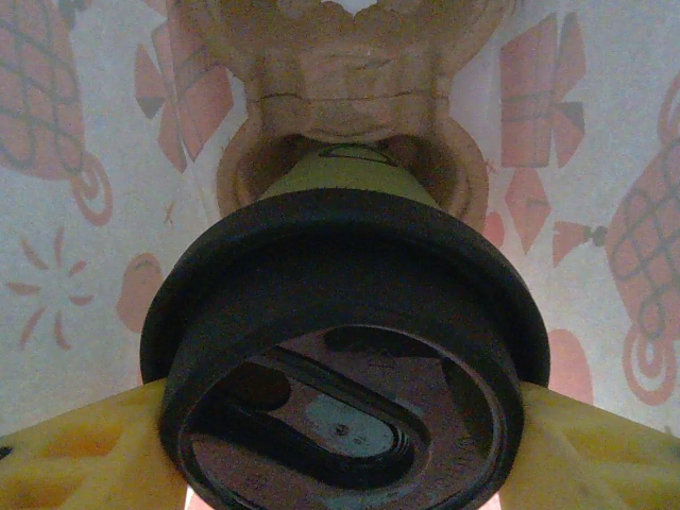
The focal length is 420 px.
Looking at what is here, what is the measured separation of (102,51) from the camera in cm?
10.2

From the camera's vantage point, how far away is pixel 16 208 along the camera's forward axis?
2.85 inches

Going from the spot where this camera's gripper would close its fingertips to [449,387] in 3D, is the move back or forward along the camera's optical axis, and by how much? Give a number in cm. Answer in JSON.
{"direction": "back", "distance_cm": 2.0}

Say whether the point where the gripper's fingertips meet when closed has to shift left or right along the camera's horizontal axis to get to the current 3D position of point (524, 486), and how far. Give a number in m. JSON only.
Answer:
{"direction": "right", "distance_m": 0.034}

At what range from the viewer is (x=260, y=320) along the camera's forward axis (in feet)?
0.214

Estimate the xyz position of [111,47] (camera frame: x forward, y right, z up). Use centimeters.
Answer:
(10.6, -5.8, 5.3)

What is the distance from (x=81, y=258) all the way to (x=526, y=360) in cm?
9.7

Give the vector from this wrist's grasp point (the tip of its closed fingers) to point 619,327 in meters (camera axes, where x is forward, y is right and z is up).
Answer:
(0.005, 0.066, 0.016)

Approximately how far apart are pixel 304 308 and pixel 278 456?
0.121 ft

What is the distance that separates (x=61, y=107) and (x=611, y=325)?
135mm

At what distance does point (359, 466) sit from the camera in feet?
0.284

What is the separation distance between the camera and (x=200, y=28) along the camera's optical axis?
149 mm

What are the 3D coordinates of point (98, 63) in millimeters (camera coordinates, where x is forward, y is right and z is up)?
(100, -58, 47)

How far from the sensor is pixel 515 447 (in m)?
0.080

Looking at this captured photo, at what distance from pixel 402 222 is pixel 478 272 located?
0.017m

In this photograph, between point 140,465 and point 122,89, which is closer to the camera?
point 140,465

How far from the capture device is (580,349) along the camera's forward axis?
0.384ft

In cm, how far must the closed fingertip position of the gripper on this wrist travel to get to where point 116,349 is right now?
5.6

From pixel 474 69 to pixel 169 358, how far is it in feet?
0.526

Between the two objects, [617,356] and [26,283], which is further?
[617,356]

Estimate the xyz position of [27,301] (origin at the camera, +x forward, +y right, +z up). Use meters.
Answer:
(0.074, -0.055, -0.008)

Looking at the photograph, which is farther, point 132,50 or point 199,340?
point 132,50

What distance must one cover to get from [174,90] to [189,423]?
4.50 inches

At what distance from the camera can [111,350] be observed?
0.320ft

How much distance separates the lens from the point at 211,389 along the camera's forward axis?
76 mm
